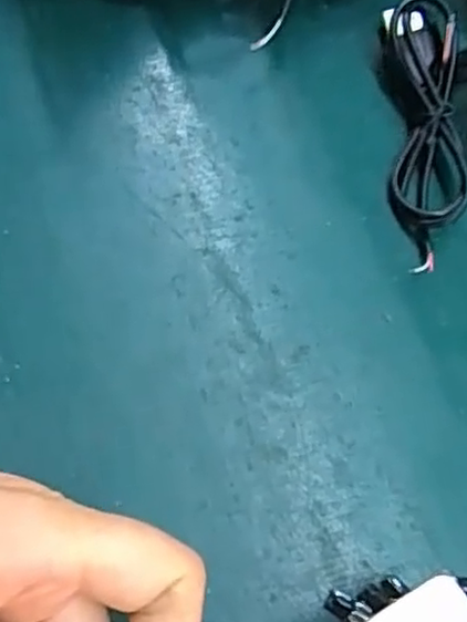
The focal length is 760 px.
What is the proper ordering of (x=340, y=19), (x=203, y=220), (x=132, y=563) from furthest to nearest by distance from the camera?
(x=340, y=19) → (x=203, y=220) → (x=132, y=563)

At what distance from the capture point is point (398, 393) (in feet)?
0.776

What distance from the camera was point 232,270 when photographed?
24.8cm

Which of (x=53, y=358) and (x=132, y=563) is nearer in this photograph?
(x=132, y=563)

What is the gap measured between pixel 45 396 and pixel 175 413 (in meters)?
0.040

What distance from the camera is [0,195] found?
249 mm

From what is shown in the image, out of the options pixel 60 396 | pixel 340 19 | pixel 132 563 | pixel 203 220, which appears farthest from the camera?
pixel 340 19

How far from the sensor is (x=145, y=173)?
0.845 ft

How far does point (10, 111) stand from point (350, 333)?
138 mm

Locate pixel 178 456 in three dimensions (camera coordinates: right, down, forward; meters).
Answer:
(-0.016, 0.044, 0.224)

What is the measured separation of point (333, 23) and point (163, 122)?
7.5 centimetres

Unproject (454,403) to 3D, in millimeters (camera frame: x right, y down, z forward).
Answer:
(68, 29, 239)

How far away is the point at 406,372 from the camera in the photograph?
0.240 m

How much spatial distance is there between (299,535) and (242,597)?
0.079ft

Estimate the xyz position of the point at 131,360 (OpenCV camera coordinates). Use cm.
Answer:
(-3.2, 1.5, 23.2)

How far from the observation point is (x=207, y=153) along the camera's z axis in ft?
0.859

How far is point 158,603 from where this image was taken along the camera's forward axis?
0.164 meters

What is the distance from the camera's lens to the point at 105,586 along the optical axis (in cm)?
15.8

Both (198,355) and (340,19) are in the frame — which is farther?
(340,19)

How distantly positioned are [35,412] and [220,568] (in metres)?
0.072

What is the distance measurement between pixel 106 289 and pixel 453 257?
0.372 ft

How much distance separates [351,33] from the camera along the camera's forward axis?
0.287 m

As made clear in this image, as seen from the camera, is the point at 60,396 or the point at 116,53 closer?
the point at 60,396
